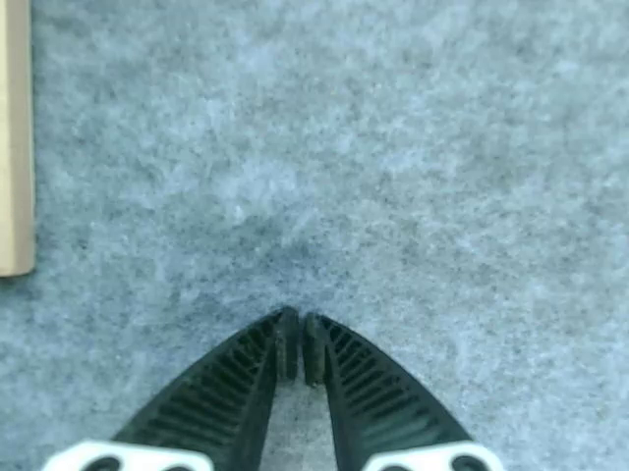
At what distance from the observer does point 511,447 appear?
0.399ft

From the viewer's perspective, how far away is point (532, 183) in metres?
0.113

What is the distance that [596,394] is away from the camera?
12.0cm

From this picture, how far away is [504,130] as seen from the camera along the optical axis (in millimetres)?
111

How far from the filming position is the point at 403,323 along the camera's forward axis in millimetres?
117

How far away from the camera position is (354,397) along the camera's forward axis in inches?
3.50

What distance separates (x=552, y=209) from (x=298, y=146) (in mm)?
67

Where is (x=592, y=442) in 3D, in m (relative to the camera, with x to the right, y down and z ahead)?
(0.073, 0.057, 0.122)

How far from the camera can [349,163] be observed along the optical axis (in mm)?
112

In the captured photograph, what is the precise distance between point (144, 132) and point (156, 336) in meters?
0.052

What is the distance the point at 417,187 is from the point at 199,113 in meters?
0.058

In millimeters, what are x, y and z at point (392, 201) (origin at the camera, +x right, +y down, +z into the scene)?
(17, -9, 113)

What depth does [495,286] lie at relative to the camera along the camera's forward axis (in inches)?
4.60

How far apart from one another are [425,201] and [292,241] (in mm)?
36

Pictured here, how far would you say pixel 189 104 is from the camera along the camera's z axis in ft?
0.361

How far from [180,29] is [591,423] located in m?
0.148

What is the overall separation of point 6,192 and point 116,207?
2.4 cm

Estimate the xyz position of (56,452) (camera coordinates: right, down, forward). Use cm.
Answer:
(-7.3, 5.9, 12.0)
